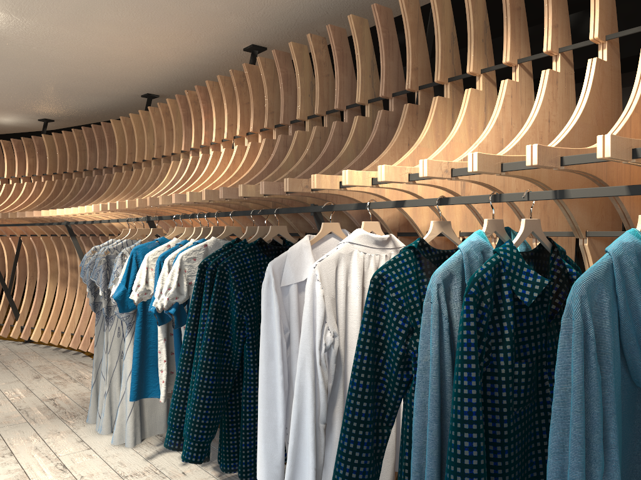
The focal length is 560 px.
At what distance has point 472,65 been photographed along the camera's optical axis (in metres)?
2.48

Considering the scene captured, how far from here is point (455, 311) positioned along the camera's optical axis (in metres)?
1.53

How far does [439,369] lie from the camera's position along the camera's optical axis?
58.1 inches

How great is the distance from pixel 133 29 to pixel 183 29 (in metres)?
0.36

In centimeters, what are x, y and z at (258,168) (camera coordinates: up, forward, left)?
(42, 371, 42)

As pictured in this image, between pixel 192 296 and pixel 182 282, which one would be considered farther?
pixel 182 282

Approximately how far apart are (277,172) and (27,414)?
2.65 meters

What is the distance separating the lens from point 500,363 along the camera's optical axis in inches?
57.5

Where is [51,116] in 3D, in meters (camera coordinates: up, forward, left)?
(1.41, 6.84, 3.31)

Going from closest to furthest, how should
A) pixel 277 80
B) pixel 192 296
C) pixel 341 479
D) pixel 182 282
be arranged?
pixel 341 479 < pixel 192 296 < pixel 182 282 < pixel 277 80

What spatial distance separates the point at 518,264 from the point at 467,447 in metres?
0.50

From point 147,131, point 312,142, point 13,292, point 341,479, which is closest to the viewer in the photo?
point 341,479

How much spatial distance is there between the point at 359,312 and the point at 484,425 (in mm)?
672

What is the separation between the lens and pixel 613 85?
2.13m

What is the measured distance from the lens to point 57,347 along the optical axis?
258 inches

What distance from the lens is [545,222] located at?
2166 millimetres

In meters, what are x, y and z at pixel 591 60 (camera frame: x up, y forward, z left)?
(0.63, 2.06, -1.01)

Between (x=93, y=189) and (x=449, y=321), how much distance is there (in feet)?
17.4

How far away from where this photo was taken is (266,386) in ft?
6.81

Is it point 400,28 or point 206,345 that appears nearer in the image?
point 206,345

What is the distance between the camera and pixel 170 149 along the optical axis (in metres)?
5.07

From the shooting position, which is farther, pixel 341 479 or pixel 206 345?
pixel 206 345

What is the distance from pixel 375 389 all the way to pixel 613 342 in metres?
0.71
